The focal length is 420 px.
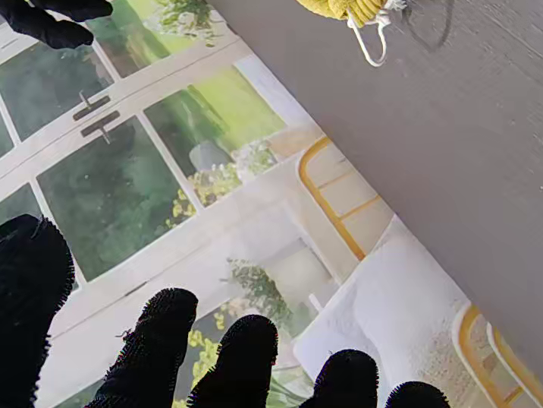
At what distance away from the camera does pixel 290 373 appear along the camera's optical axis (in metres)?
0.53

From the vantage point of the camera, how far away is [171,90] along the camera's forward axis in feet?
2.09

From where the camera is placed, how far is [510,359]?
1.715 ft

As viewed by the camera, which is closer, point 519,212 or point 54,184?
point 519,212

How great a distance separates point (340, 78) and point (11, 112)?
0.53 m

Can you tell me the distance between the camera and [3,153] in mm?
600

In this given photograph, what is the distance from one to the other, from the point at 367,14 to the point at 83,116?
0.49m

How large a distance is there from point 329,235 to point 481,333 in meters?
0.20

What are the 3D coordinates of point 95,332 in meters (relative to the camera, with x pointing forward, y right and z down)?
(0.524, -0.238, 0.175)

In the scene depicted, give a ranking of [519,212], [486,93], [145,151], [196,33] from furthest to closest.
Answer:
[196,33] → [145,151] → [519,212] → [486,93]

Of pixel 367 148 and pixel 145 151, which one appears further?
pixel 145 151

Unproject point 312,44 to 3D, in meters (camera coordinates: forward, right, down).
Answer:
(0.471, 0.039, -0.169)

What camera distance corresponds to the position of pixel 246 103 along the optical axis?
24.83 inches

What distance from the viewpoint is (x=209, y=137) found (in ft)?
2.00

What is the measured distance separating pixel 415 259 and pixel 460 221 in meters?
0.14

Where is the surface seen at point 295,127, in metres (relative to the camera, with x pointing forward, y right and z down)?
(0.611, 0.029, -0.107)

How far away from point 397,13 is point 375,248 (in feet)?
1.02

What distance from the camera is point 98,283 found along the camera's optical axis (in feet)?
1.79

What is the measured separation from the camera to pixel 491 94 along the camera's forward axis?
0.29 metres

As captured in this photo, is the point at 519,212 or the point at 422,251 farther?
the point at 422,251

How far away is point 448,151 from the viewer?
0.37m

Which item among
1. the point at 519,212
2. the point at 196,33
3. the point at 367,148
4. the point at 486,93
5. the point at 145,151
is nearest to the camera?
the point at 486,93

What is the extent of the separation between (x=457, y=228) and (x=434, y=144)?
101mm
